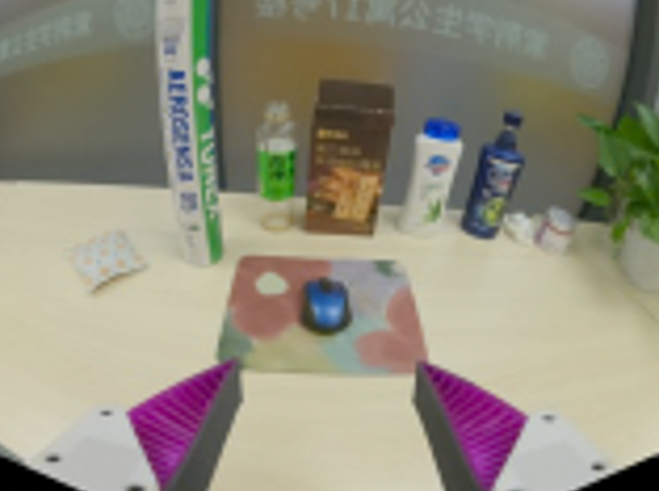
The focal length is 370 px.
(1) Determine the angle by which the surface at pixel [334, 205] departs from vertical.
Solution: 0 deg.
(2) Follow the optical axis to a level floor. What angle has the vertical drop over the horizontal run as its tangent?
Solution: 38 deg.
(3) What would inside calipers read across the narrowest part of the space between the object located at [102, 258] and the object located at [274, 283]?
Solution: 180 mm.
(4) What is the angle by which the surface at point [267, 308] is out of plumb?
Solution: 88 deg.
